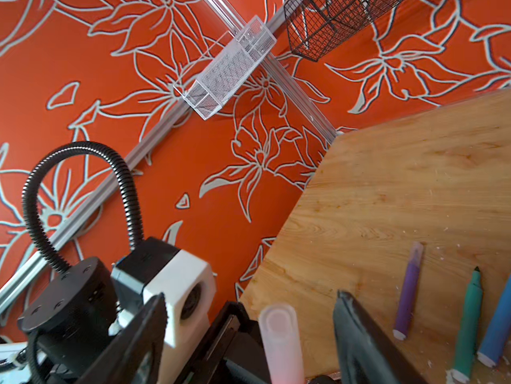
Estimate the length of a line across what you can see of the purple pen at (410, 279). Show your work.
True size ≈ 13.4 cm
Edge pixels: (399, 339), (418, 242)
Size in the image = √((418 − 399)² + (339 − 242)²) = 99 px
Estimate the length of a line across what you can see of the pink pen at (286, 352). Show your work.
True size ≈ 1.4 cm
Edge pixels: (265, 356), (301, 350)
Size in the image = √((301 − 265)² + (356 − 350)²) = 36 px
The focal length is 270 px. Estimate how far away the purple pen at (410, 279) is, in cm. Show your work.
Distance from the camera = focal length × true size ÷ size in the image = 270 × 13.4 ÷ 99 = 36.5 cm
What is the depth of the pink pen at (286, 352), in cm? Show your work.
Distance from the camera = focal length × true size ÷ size in the image = 270 × 1.4 ÷ 36 = 10.5 cm
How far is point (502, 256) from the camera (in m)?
0.33
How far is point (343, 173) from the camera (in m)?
0.72
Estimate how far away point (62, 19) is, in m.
0.65
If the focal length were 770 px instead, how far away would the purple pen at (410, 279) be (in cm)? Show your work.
Distance from the camera = focal length × true size ÷ size in the image = 770 × 13.4 ÷ 99 = 104.2 cm
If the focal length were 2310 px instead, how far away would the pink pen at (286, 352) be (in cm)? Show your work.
Distance from the camera = focal length × true size ÷ size in the image = 2310 × 1.4 ÷ 36 = 89.8 cm
